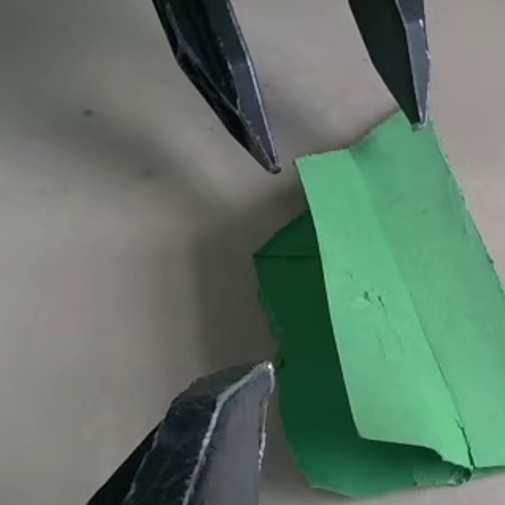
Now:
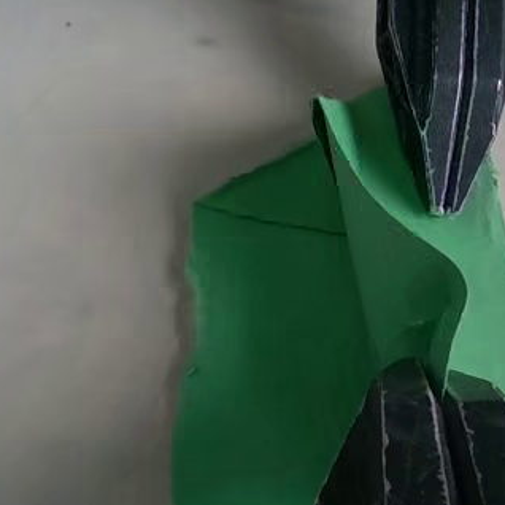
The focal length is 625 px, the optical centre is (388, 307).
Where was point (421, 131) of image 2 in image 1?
moved
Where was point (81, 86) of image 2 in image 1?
[65, 233]
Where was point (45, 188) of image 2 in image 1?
[64, 314]
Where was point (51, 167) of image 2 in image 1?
[64, 298]
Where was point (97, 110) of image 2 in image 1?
[83, 246]
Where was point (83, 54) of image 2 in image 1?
[58, 209]
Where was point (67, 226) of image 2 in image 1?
[90, 337]
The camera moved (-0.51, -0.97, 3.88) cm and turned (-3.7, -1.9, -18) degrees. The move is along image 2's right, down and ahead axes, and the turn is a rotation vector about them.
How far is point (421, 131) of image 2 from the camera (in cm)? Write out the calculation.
Same point in image 1: it moved, so can't triangulate
Estimated depth ≈ 13.8 cm
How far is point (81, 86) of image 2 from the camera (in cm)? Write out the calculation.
Same point in image 1: (65, 233)
Lens distortion: small
Corrected for the turn = (65, 233) rotated by (3.7, 1.9, 18) degrees = (131, 100)
Shift in x = 131 - 81 = 50 px
Pixels from centre = 131 - 388 = -257 px
Depth = (focal length * move right - pixels from centre * move ahead) / shift = (625 * (-0.51) - (-257) * 3.88) / 50 = (-318.75 - (-997.16)) / 50 = 678.41 / 50 = 13.6 cm
